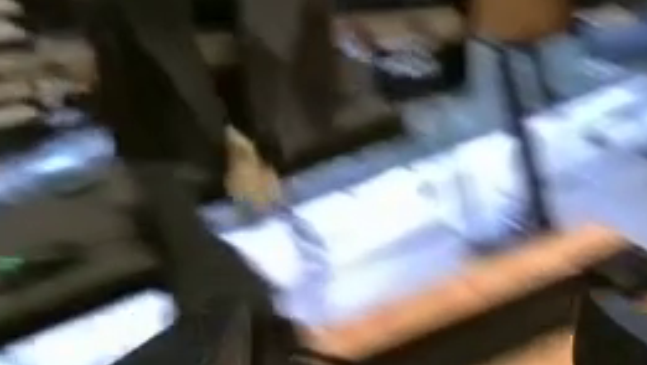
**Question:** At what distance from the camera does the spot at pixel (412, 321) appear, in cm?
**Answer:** Approximately 79.3 cm.

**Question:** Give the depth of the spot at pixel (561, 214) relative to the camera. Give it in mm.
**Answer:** Approximately 2994 mm.

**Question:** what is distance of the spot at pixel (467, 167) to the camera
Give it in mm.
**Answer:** Approximately 3639 mm.

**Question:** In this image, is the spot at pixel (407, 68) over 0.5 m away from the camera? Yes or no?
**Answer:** No.

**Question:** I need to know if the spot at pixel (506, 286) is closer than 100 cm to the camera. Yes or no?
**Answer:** Yes.

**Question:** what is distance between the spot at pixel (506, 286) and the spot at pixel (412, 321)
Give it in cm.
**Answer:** Approximately 10.0 cm.

